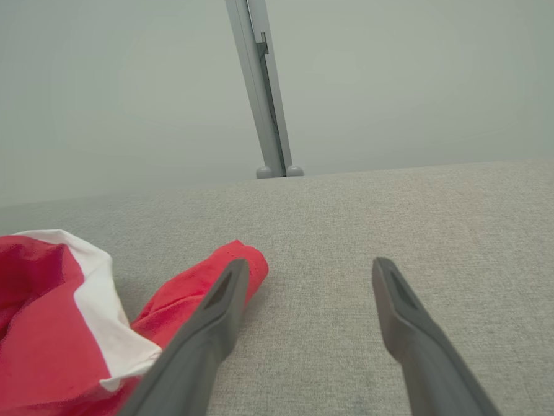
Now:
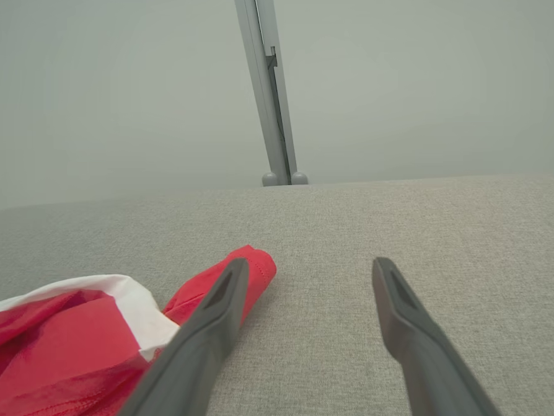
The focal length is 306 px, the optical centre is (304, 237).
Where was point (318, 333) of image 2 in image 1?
[312, 338]
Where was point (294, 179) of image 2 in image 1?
[289, 172]
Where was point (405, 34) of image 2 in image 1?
[402, 16]
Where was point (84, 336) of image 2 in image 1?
[41, 348]
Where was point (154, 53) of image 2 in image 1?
[139, 43]
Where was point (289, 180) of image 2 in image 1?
[284, 174]
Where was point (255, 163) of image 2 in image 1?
[248, 157]
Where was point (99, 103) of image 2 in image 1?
[84, 97]
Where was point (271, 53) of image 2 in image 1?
[262, 39]
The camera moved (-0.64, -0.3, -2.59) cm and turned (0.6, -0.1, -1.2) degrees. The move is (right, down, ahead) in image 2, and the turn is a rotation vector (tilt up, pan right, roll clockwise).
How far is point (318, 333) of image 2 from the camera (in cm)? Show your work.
In image 1: (312, 338)
Lens distortion: small
Without the rotation = (312, 338) rotated by (-0.6, 0.1, 1.2) degrees = (310, 342)
Shift in y = 342 - 333 = 9 px, too small to triangulate
Depth ≈ 21.7 cm
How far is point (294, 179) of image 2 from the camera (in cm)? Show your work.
In image 1: (289, 172)
Lens distortion: small
Without the rotation = (289, 172) rotated by (-0.6, 0.1, 1.2) degrees = (291, 175)
Shift in y = 175 - 179 = -4 px, too small to triangulate
Depth ≈ 74.9 cm
